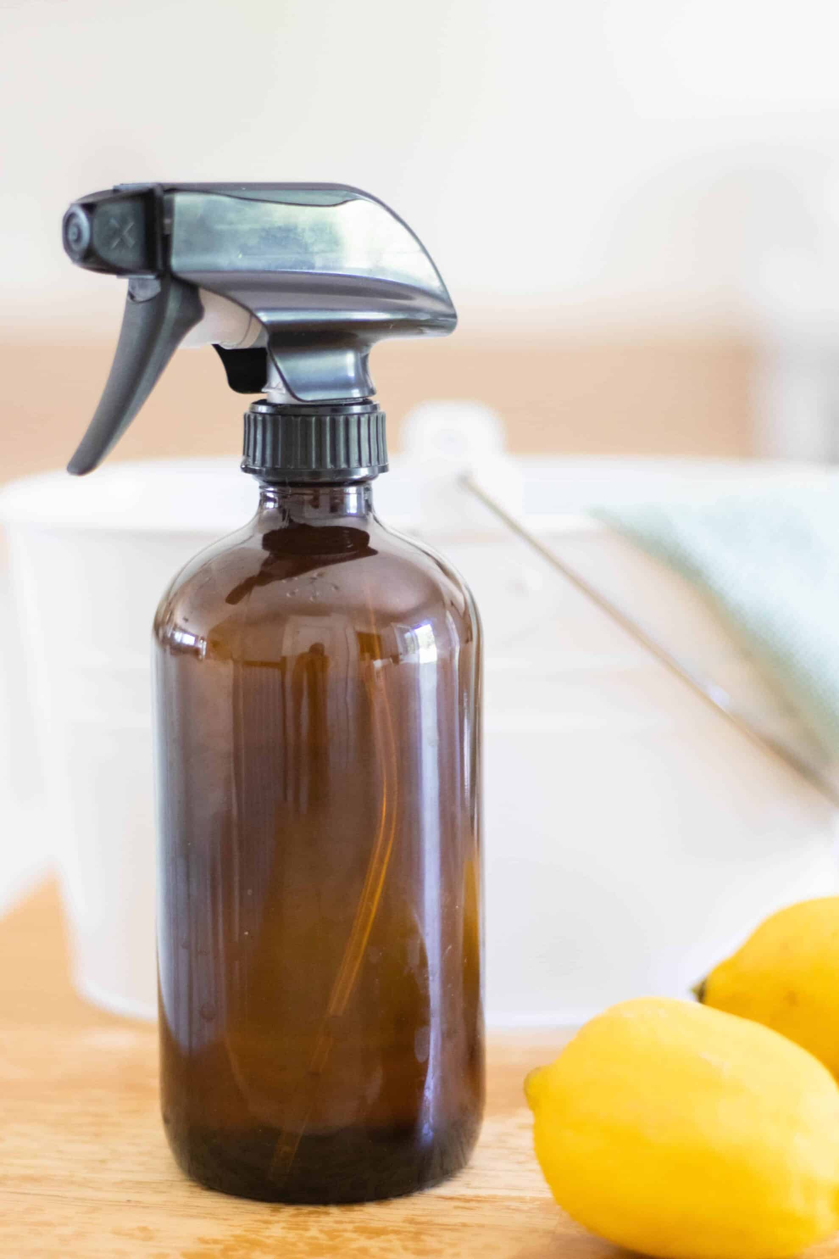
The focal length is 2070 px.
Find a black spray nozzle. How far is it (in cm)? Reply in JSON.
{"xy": [256, 278], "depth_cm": 45.3}
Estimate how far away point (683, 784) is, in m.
0.601
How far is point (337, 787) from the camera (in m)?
0.473
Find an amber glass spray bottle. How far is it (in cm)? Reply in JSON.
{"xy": [306, 714], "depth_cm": 47.0}
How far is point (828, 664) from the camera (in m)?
0.572
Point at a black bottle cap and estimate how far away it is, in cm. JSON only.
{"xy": [315, 442], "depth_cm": 46.8}
